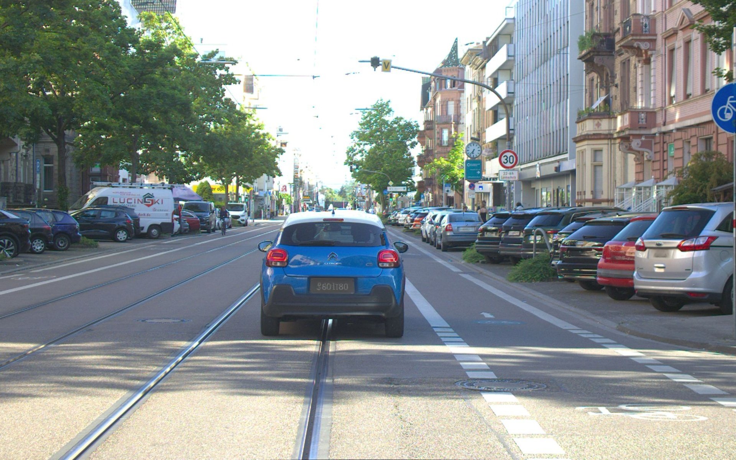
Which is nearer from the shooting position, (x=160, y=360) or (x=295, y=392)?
(x=295, y=392)

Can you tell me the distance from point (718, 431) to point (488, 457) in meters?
2.01

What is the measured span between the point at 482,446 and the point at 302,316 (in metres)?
6.50

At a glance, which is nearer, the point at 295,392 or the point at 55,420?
the point at 55,420

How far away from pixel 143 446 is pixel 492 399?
3.17m

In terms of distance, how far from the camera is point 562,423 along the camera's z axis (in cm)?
938

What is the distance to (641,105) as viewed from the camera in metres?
58.2

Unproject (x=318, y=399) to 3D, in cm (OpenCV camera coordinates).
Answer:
(-38, 138, 1050)

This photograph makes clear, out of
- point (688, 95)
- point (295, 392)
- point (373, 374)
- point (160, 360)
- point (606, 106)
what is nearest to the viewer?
point (295, 392)

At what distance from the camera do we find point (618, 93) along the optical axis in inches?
2503

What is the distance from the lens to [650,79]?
182 ft

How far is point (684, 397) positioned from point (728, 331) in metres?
5.65

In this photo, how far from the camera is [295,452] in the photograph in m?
8.31

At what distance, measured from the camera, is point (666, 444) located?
8.72m

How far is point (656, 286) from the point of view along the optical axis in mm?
19288

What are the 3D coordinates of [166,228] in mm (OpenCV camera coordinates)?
(-9582, 155, 63217)

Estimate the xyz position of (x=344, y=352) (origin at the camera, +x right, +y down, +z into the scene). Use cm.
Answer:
(-22, 135, 1406)

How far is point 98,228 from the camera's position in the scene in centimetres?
5701

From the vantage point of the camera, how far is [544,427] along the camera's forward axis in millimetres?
9186

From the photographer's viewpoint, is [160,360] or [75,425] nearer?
[75,425]

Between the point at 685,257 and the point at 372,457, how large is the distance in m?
11.5

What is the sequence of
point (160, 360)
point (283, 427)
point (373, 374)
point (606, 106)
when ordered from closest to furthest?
1. point (283, 427)
2. point (373, 374)
3. point (160, 360)
4. point (606, 106)

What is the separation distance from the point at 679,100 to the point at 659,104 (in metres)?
3.23
